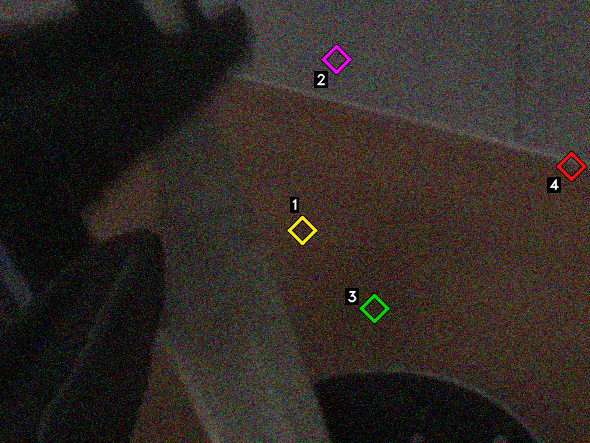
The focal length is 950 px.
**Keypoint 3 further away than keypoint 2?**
No.

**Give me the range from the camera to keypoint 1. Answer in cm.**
84.2 centimeters.

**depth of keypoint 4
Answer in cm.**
82.5 centimeters.

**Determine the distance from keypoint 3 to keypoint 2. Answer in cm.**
28.0 centimeters.

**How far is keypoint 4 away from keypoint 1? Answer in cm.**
24.6 centimeters.

